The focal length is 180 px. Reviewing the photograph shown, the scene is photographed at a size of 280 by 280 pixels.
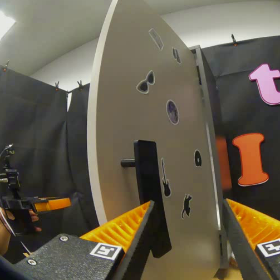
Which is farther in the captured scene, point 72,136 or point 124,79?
point 72,136

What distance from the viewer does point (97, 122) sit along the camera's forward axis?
15.2 centimetres

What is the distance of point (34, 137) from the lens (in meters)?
0.968

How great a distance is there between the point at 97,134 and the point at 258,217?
0.467 ft

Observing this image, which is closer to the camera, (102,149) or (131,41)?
(102,149)

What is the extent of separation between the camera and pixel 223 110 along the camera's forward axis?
802 mm

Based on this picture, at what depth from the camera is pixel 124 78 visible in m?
0.190

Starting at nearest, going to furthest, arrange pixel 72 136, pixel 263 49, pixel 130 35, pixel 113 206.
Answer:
pixel 113 206 < pixel 130 35 < pixel 263 49 < pixel 72 136

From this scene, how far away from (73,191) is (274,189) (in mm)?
1169

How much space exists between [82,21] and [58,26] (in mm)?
349

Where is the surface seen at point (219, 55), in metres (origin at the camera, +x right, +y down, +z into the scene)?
(0.442, -0.560, 0.854)

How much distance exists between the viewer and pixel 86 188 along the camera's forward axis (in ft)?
3.703

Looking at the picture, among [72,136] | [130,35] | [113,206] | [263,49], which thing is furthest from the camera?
[72,136]

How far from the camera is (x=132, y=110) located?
0.193m

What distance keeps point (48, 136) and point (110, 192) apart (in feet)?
3.450

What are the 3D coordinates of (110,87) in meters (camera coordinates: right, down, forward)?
(-0.031, -0.058, 0.171)

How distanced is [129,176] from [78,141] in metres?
1.014

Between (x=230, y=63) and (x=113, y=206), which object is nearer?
(x=113, y=206)

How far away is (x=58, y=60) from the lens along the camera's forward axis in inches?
92.46

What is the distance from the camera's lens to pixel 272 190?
62.6 centimetres

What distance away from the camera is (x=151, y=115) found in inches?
8.63

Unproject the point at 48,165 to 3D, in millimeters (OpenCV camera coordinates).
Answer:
(-584, 192, 1019)

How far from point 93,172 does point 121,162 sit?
0.101 feet
